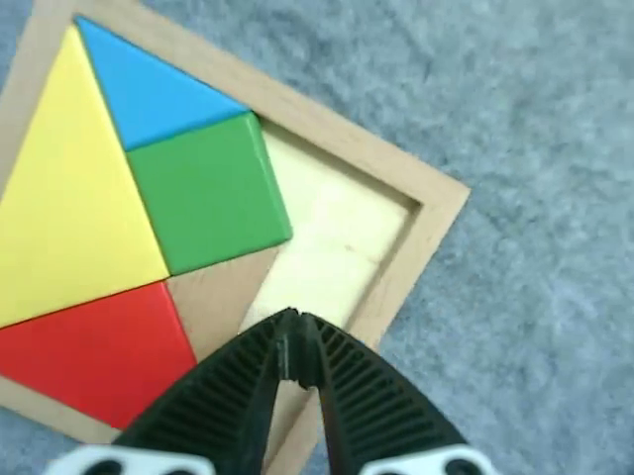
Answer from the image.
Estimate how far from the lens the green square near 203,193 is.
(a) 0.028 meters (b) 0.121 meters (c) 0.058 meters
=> b
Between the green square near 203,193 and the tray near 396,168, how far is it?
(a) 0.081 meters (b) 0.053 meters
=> b
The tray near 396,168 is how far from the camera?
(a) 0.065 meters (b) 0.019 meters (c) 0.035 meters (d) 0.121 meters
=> d
